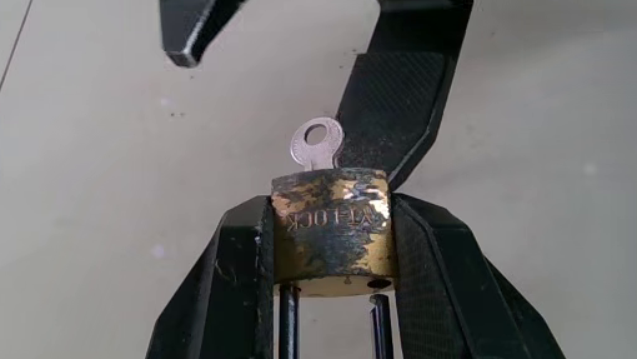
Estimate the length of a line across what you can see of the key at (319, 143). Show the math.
True span ≈ 1.1 cm
Endpoints: (291, 143), (341, 143)
Span in the image = 341 − 291 = 50 px
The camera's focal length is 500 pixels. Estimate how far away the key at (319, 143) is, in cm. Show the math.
Depth = focal length × true span / span in the image = 500 × 1.1 / 50 = 11.0 cm
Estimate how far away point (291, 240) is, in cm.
9.2
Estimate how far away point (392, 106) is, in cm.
11.9
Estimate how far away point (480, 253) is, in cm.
7.1
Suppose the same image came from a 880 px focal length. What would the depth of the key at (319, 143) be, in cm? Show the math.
Depth = focal length × true span / span in the image = 880 × 1.1 / 50 = 19.4 cm
